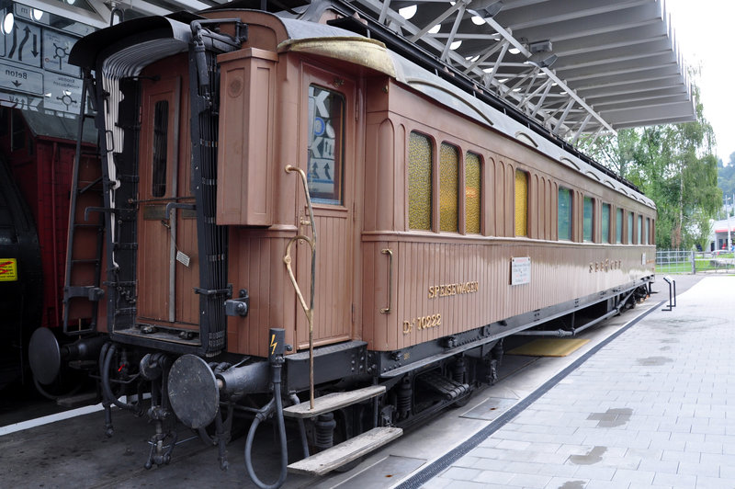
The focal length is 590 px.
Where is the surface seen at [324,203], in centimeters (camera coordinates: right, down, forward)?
(-32, -30, 439)

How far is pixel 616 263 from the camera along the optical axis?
13.2m

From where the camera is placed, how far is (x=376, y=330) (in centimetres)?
457

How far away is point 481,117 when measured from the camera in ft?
20.2

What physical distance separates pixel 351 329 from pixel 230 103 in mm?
1911

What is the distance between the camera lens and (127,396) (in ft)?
16.1

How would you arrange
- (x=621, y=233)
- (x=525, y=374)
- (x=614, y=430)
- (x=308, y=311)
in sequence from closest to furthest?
(x=308, y=311) → (x=614, y=430) → (x=525, y=374) → (x=621, y=233)

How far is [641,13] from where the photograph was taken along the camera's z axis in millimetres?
10836

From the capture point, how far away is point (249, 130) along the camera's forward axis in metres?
3.88

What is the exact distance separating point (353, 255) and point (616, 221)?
34.0ft

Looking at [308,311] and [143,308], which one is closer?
[308,311]

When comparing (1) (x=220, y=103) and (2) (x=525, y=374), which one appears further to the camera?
(2) (x=525, y=374)

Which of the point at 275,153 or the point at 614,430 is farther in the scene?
the point at 614,430

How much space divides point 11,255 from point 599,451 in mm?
6099

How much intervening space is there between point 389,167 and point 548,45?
8.84 meters

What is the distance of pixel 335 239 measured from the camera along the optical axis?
14.7 ft

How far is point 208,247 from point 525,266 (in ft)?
14.8

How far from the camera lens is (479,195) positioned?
6215mm

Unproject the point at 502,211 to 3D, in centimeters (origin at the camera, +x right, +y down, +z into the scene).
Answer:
(154, -37, 675)

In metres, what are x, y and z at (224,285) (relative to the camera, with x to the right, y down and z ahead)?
(-1.02, 0.29, 4.23)

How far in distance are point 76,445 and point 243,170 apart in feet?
10.7

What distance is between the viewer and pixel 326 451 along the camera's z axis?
3.92 metres

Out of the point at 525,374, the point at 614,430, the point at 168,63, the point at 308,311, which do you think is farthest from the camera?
the point at 525,374
